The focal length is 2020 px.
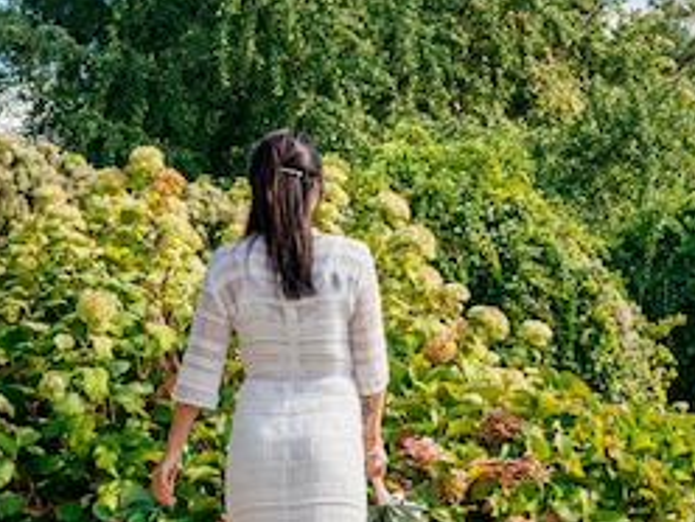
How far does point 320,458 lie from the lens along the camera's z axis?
5.32 meters

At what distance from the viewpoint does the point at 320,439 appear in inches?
210

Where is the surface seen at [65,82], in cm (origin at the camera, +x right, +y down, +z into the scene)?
(-268, -170, 1955)

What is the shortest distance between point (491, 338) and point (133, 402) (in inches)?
47.2

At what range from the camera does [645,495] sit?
5.91m

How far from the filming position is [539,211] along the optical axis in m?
11.8

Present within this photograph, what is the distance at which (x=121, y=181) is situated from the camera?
735 cm

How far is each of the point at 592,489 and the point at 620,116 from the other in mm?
12988

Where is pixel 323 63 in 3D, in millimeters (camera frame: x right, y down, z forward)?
(-216, -1825, 18766)

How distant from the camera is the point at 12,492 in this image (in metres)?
6.64

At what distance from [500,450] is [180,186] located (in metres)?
2.01

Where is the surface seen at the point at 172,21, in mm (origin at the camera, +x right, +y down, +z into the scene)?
(-1674, -2298, 19600)

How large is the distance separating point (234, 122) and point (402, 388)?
13299 millimetres

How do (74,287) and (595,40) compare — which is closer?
(74,287)

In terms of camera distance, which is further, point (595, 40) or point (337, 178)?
point (595, 40)

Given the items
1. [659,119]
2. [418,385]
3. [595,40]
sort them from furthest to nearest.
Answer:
[595,40]
[659,119]
[418,385]

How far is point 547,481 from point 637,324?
21.8ft

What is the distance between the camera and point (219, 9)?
59.8 feet

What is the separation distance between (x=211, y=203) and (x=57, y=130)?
27.5 ft

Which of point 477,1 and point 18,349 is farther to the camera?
point 477,1

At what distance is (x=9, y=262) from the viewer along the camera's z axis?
722 cm

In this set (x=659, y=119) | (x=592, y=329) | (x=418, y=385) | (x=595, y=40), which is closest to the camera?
(x=418, y=385)

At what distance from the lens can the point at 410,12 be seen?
782 inches
